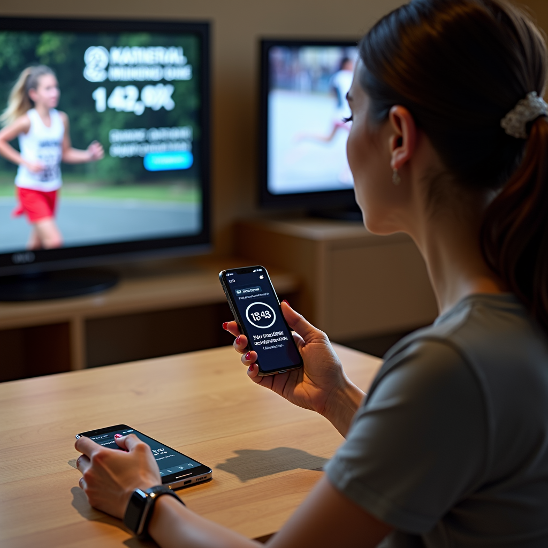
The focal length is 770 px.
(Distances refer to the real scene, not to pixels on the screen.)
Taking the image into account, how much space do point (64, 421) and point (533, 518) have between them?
770mm

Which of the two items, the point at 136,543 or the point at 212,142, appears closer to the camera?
the point at 136,543

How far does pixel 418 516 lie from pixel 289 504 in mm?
303

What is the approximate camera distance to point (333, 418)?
1198 mm

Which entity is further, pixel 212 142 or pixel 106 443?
pixel 212 142

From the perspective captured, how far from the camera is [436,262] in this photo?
0.89 metres

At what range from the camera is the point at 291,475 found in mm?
1079

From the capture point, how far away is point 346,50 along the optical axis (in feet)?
10.5

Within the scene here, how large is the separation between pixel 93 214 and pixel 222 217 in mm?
664

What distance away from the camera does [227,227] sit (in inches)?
130

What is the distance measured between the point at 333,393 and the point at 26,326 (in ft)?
5.57

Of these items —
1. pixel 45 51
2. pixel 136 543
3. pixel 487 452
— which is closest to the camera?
pixel 487 452

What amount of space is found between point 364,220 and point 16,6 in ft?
7.01

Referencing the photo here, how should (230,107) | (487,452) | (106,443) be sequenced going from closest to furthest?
(487,452) → (106,443) → (230,107)

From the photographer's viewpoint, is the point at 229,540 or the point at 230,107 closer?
the point at 229,540

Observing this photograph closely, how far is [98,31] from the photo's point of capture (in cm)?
265

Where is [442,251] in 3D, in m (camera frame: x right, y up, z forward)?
(0.19, 0.03, 0.87)

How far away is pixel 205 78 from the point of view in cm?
292

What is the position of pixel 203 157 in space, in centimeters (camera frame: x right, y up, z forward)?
(-27, 45, 297)

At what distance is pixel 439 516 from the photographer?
2.40ft

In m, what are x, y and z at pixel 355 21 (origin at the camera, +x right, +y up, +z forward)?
(0.36, 1.13, 3.46)

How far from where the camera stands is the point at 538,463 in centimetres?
76

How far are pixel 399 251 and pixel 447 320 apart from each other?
237 cm
